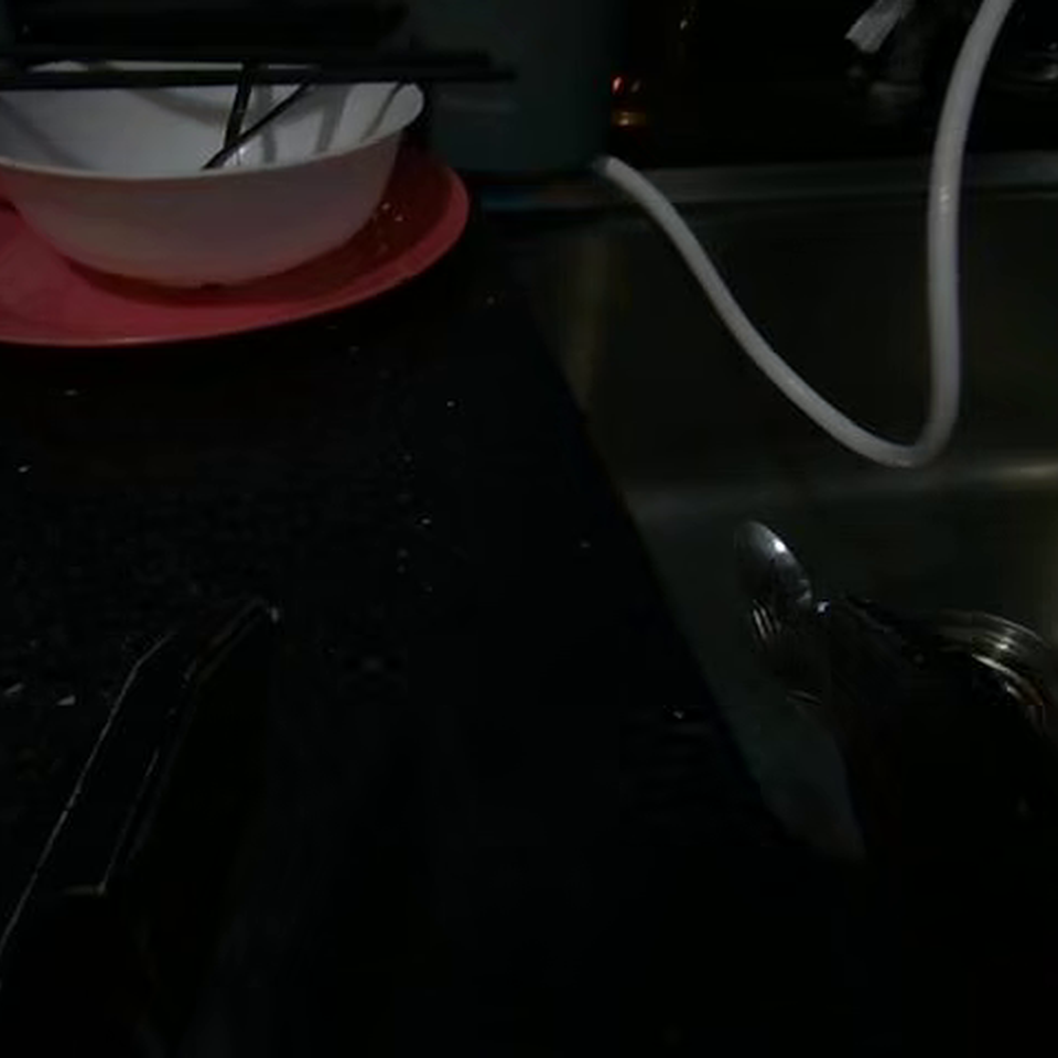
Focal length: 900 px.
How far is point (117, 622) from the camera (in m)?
0.196
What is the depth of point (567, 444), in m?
0.256
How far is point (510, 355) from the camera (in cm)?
29.5
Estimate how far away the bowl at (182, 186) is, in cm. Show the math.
True span: about 12.1 cm
Endpoints: (4, 190), (385, 182)
Span in the image = sqrt((385 - 4)^2 + (190 - 182)^2) = 381 px
Depth = focal length * true span / span in the image = 900 * 12.1 / 381 = 28.6 cm
